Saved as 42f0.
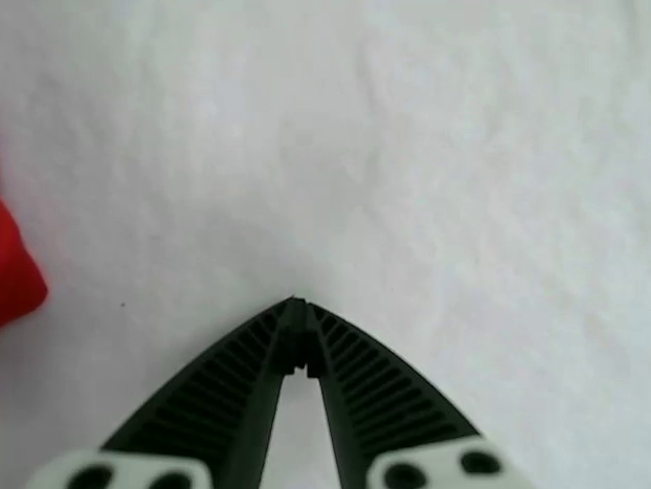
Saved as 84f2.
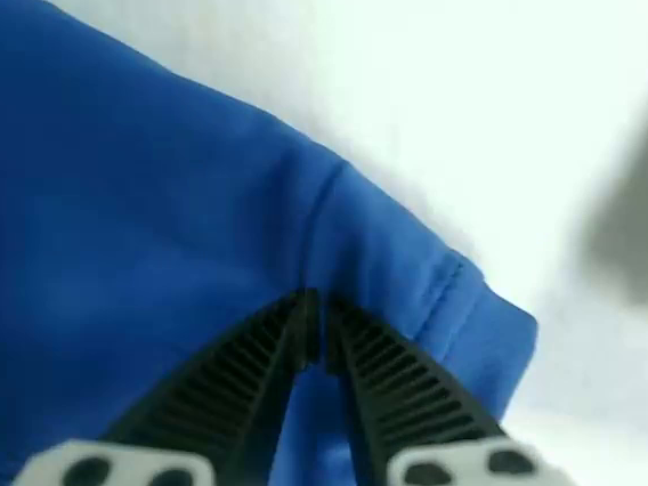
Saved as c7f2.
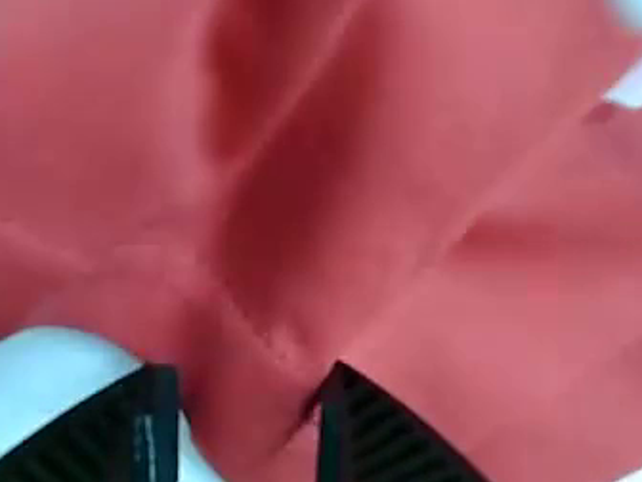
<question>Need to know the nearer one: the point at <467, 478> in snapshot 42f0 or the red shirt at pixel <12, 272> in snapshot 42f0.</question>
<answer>the point at <467, 478> in snapshot 42f0</answer>
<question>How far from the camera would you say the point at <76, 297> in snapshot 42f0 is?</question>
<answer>about 13.3 centimetres</answer>
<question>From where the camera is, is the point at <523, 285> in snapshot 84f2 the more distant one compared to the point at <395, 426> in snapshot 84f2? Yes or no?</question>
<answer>yes</answer>
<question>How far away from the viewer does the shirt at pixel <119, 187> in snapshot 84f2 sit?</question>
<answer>about 13.3 centimetres</answer>
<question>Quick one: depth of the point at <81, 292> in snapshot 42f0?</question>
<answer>about 13.2 centimetres</answer>
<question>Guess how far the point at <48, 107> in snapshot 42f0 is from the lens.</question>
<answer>about 12.6 centimetres</answer>
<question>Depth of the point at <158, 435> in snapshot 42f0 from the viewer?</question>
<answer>about 8.4 centimetres</answer>
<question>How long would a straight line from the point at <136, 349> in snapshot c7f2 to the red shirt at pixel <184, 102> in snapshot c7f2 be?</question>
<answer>about 4.0 centimetres</answer>
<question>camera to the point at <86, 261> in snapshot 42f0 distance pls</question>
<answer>about 13.1 centimetres</answer>
